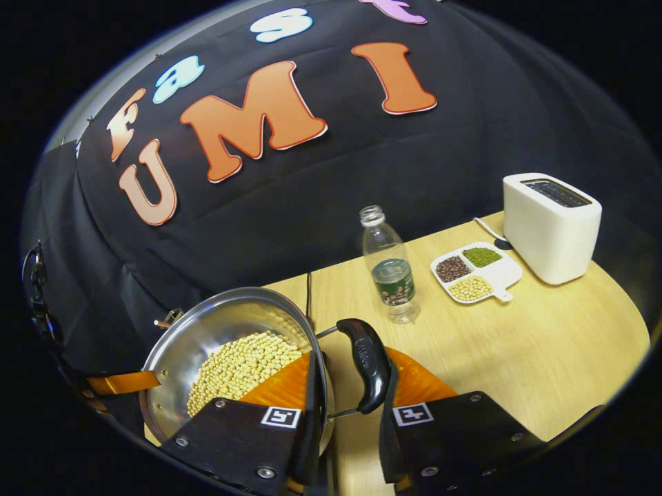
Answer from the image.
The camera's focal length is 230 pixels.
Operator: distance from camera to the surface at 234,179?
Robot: 20.8 inches.
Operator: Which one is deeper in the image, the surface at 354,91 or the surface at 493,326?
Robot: The surface at 354,91.
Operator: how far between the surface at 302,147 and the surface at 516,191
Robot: 19.3 inches.
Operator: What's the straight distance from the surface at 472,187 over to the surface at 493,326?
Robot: 19.2 inches.
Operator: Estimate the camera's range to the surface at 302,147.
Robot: 19.5 inches.
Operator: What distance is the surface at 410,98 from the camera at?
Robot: 16.6 inches.
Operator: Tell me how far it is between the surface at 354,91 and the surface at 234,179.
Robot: 16.1 inches.
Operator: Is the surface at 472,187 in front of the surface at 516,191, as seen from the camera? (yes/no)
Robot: No.
